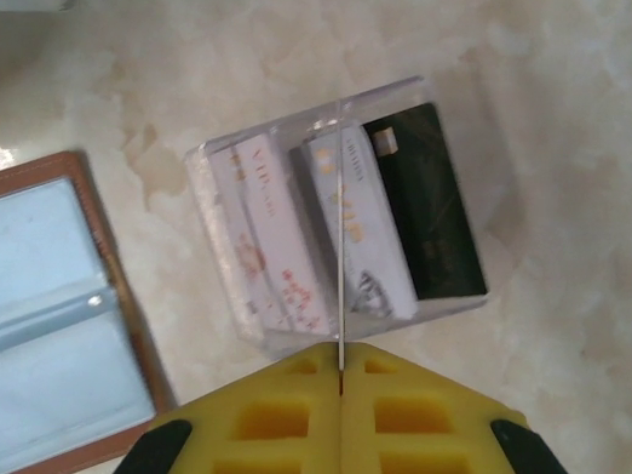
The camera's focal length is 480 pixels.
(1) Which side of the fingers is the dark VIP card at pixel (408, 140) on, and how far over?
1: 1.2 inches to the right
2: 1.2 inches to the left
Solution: 1
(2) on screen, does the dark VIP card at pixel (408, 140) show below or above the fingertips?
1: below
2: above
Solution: 2
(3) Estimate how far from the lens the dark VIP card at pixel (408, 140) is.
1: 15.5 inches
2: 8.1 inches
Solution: 2
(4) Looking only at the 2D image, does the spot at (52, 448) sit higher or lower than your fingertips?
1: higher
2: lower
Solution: 2
